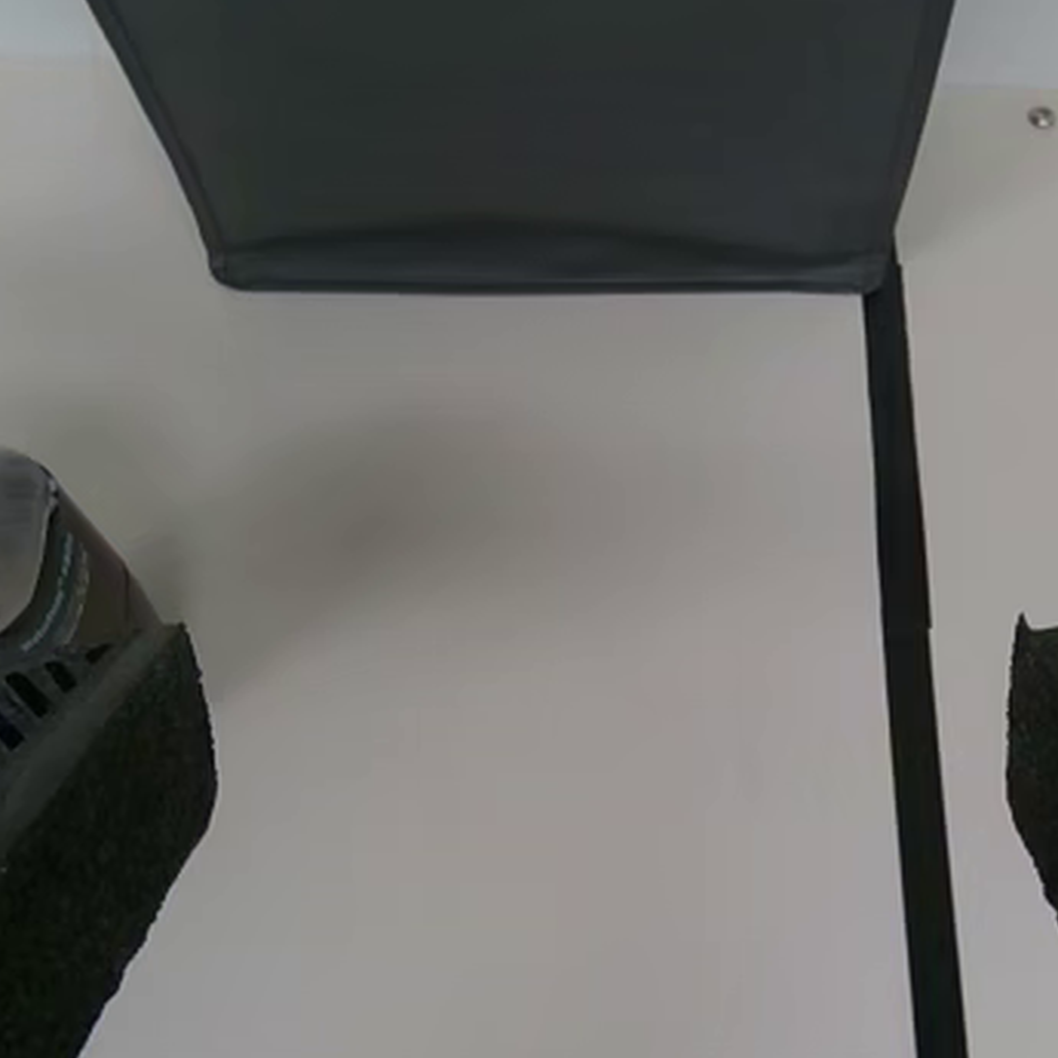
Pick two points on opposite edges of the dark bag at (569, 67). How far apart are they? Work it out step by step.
Real span ≈ 29.0 cm
Opposite edges: (124, 67), (933, 67)
Apparent span = 933 - 124 = 809 px
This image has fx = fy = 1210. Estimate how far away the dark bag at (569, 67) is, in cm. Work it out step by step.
Distance from the camera = focal length · real span / apparent span = 1210 · 29.0 / 809 = 43.4 cm
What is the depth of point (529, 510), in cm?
48.6
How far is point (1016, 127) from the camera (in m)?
0.588
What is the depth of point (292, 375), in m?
0.508
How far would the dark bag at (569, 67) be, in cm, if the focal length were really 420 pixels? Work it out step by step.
Distance from the camera = focal length · real span / apparent span = 420 · 29.0 / 809 = 15.1 cm
